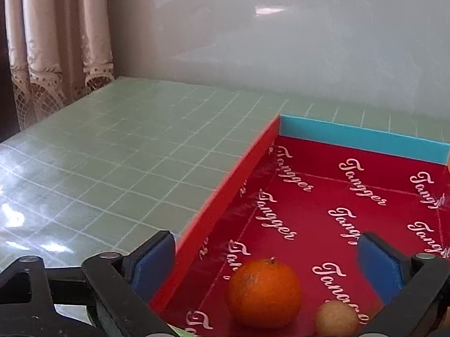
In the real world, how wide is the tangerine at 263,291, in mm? 41
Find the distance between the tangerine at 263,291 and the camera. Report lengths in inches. 7.0
